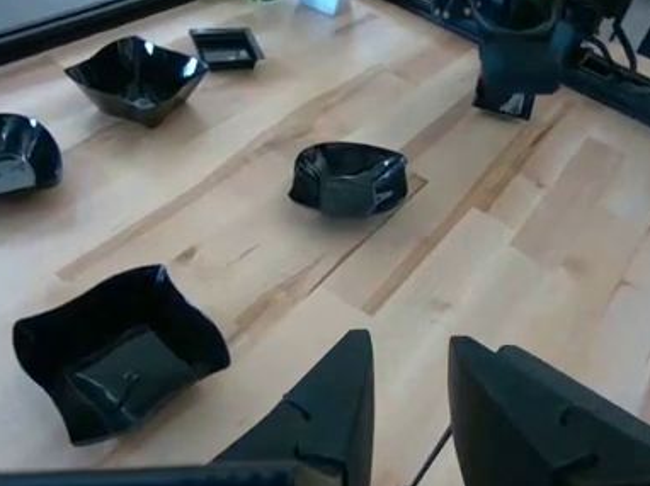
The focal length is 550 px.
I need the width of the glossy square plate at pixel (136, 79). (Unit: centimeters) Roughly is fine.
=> 9 cm
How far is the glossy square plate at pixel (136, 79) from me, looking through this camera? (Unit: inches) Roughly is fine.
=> 19 in
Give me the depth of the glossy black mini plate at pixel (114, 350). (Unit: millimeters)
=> 323 mm
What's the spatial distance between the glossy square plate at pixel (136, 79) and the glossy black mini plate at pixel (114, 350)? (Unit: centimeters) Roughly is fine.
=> 28 cm
